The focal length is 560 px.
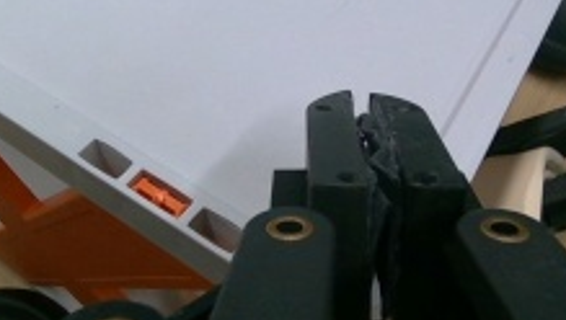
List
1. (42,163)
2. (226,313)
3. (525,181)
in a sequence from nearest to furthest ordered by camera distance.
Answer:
1. (226,313)
2. (42,163)
3. (525,181)

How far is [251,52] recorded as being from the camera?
0.138 meters

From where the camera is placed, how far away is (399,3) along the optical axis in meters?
0.150

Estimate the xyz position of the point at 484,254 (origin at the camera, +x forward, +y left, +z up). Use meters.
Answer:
(0.067, -0.024, -0.011)

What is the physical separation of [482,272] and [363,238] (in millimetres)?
19

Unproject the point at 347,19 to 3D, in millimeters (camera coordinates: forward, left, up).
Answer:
(146, -17, 37)

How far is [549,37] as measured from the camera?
14.12 inches

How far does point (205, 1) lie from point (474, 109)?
7.4cm

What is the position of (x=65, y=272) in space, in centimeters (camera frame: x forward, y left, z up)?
(22.5, 8.5, -4.4)

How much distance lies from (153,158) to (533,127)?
150 mm

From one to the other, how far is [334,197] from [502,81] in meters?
0.077

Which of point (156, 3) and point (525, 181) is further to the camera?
point (525, 181)

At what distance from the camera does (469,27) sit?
0.146 metres

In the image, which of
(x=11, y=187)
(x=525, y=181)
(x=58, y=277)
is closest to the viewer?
(x=11, y=187)

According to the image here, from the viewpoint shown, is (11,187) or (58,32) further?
(11,187)

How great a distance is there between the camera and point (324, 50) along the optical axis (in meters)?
0.140

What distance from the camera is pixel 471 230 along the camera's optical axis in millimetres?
71

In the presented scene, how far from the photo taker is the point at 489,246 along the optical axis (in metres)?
0.068

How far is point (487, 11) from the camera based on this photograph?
0.150 metres

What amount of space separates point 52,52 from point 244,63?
0.148 feet

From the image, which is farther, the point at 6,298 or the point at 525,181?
the point at 6,298

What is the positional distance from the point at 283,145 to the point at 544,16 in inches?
3.26

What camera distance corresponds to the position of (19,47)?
134mm
